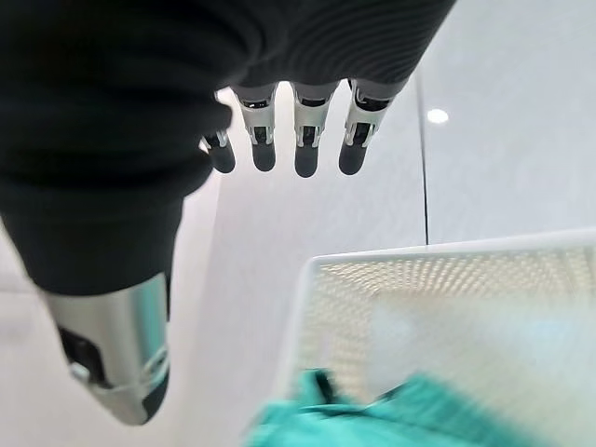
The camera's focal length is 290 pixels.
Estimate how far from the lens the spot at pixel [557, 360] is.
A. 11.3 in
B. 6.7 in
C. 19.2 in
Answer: A
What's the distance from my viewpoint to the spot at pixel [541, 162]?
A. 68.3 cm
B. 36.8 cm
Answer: B
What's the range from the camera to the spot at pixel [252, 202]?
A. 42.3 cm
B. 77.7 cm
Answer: B
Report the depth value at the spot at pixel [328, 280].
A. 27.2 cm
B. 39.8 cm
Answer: B
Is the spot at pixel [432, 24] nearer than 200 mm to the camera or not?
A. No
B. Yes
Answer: B
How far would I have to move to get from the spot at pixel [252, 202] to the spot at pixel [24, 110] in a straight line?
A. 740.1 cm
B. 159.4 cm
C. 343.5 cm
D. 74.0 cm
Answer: D
